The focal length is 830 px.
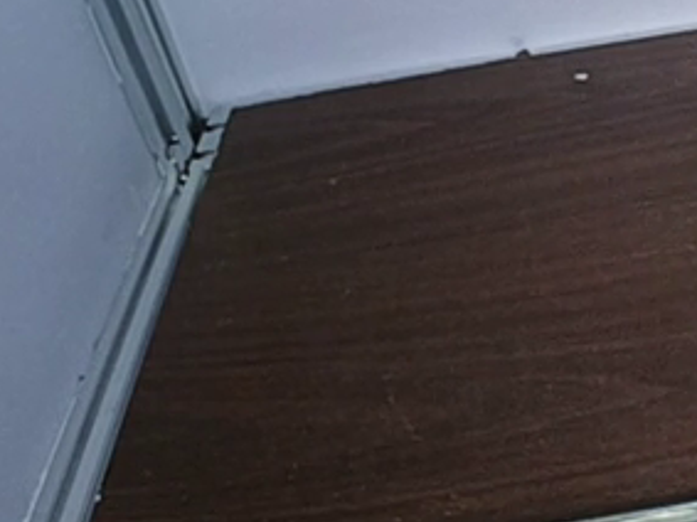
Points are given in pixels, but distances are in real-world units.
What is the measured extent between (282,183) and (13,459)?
0.621 ft

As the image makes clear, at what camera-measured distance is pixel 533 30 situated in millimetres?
473

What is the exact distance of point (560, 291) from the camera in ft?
1.02

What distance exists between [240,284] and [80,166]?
119 mm

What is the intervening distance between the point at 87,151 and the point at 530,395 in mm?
267

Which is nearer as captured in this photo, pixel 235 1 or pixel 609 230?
pixel 609 230

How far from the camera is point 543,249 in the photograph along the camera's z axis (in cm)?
33.0

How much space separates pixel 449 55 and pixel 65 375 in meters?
0.29

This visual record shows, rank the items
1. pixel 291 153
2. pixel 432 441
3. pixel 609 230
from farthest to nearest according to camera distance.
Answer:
pixel 291 153
pixel 609 230
pixel 432 441

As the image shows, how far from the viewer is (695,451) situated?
241mm

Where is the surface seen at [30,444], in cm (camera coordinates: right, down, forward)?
(-13.2, 8.0, 32.7)

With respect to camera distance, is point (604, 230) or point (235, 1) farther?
point (235, 1)

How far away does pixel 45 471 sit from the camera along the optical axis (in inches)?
12.57

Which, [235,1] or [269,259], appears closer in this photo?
[269,259]

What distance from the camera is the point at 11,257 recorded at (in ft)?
1.11

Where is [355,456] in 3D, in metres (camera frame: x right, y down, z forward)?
(0.003, 0.066, 0.276)

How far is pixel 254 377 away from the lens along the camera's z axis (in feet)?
1.04

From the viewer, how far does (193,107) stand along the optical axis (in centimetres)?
52.1

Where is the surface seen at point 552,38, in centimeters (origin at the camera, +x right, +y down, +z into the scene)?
(12.4, -13.2, 47.4)

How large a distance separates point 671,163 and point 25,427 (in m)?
0.30

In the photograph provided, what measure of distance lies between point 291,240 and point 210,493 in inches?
5.42

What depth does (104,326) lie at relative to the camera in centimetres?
39.6

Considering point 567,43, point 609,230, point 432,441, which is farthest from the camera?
point 567,43
